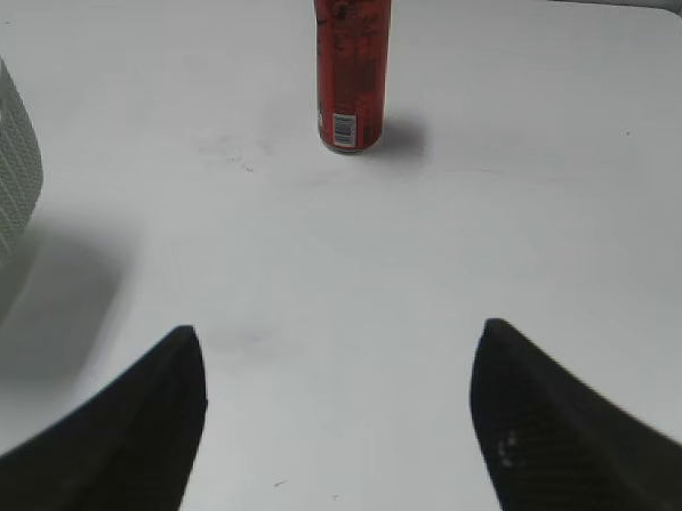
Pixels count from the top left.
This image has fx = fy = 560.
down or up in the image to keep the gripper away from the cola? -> down
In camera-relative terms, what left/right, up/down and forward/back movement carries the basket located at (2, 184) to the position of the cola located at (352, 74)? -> 19.1 cm to the right / 9.3 cm up / 10.4 cm forward
